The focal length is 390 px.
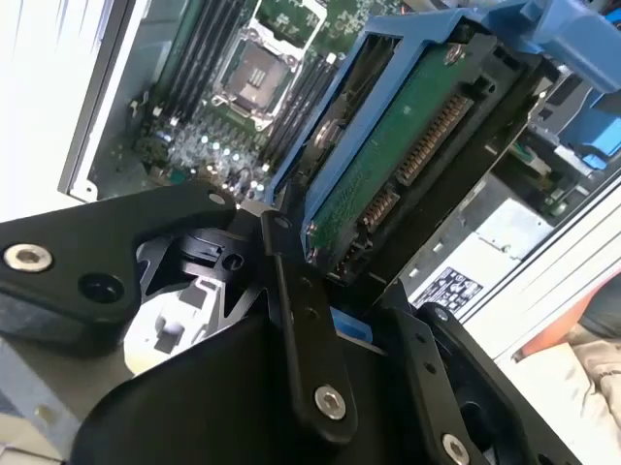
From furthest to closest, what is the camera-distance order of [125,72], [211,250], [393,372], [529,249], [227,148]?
1. [227,148]
2. [529,249]
3. [125,72]
4. [211,250]
5. [393,372]

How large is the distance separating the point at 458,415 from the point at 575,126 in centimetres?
37.6

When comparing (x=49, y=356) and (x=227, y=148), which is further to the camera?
(x=227, y=148)

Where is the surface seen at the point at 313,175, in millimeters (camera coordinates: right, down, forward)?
(2, -22, 154)

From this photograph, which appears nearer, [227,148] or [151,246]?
[151,246]

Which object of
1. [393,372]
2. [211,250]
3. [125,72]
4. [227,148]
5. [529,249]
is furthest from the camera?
[227,148]

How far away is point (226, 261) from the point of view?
0.376 feet

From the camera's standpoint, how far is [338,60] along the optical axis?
0.420m

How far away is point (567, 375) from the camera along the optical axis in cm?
79.0

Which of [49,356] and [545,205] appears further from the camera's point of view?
[545,205]

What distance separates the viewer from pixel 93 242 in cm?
7.4

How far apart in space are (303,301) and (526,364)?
91.3 centimetres

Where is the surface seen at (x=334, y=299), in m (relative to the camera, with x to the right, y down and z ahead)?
(0.008, 0.021, 0.116)

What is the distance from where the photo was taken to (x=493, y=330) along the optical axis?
659mm

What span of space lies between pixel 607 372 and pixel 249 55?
0.976 metres

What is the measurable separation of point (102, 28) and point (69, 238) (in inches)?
10.97

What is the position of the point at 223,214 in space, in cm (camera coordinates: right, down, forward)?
(-2.4, -0.5, 10.9)

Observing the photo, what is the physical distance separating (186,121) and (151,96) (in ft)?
0.151

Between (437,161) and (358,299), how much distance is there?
45mm

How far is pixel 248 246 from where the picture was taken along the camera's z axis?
0.115 meters

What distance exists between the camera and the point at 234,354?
75 millimetres

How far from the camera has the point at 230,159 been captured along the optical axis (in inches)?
18.93

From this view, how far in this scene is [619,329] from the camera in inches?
41.35
